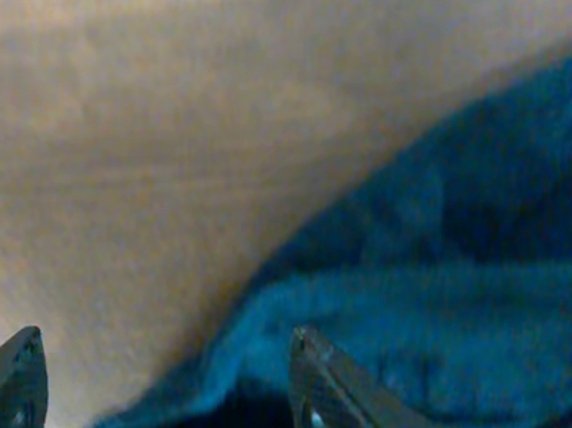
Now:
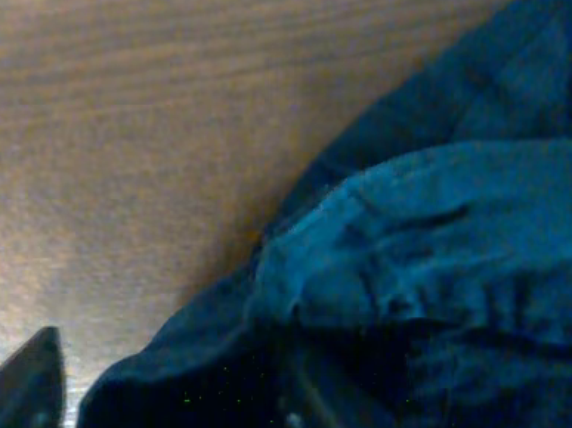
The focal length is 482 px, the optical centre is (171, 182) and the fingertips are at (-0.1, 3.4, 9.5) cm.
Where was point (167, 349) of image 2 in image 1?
[143, 409]
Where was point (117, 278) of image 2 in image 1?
[102, 361]
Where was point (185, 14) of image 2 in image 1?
[165, 144]
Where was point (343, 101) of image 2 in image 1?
[287, 216]
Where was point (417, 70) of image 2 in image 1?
[339, 196]
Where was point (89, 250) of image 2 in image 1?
[78, 335]
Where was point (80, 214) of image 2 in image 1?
[72, 303]
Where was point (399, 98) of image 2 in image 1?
[325, 218]
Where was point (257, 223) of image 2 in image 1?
[217, 317]
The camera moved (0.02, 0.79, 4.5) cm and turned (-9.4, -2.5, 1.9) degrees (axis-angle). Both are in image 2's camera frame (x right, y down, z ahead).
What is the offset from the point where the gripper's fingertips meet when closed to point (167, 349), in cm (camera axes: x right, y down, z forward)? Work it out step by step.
In image 1: (143, 409)
Lens distortion: small
With the camera's turn undone = (143, 409) rotated by (9.4, 2.5, -1.9) degrees = (171, 319)
Shift in y = 319 − 349 = -30 px
Pixels from centre = 319 − 182 = 137 px
Depth = (focal length × move down − pixels from centre × move ahead) / shift = (482 × 0.79 − 137 × 4.5) / (-30) = (380.78 − 616.5) / (-30) = -235.72 / (-30) = 7.9 cm
Right of the camera = (x − centre x) × depth / focal length = (167 − 171) × 7.9 / 482 = -0.1 cm
Down from the camera = (y − centre y) × depth / focal length = (349 − 182) × 7.9 / 482 = 2.7 cm
From the fingertips = (right, down, depth) − fingertips = (-0.1, 2.7, 7.9) − (-0.1, 3.4, 9.5) = (0.0, -0.7, -1.6) cm
If I closed now, would that point be between the fingertips? maybe
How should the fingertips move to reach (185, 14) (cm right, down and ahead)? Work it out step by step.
In image 1: (165, 144)
Lens distortion: small
With the camera's turn undone = (165, 144) rotated by (9.4, 2.5, -1.9) degrees = (184, 62)
Shift in y = 62 − 14 = 48 px
Pixels from centre = 62 − 182 = -120 px
Depth = (focal length × move down − pixels from centre × move ahead) / shift = (482 × 0.79 − (-120) × 4.5) / 48 = (380.78 − (-540)) / 48 = 920.78 / 48 = 19.2 cm
Right of the camera = (x − centre x) × depth / focal length = (185 − 171) × 19.2 / 482 = 0.6 cm
Down from the camera = (y − centre y) × depth / focal length = (14 − 182) × 19.2 / 482 = -6.7 cm
From the fingertips = (right, down, depth) − fingertips = (0.6, -6.7, 19.2) − (-0.1, 3.4, 9.5) = (0.7, -10.1, 9.7) cm
If I closed now, would that point be between the fingertips? no
